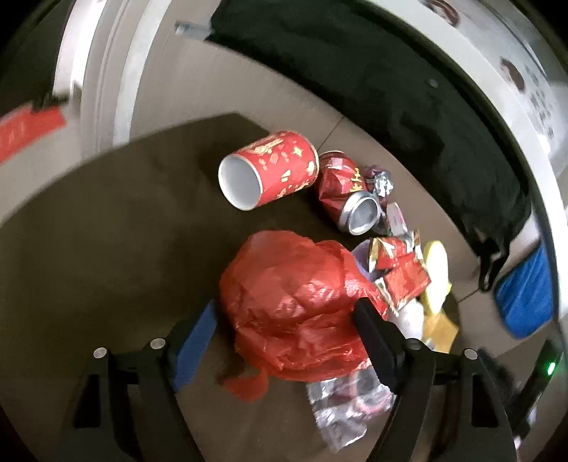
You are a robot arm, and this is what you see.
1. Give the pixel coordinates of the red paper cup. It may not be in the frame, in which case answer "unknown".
(270, 169)
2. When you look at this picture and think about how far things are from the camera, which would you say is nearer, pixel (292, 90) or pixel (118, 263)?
pixel (118, 263)
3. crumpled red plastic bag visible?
yes
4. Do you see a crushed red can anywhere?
yes
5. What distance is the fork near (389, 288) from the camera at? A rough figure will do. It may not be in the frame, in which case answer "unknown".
unknown
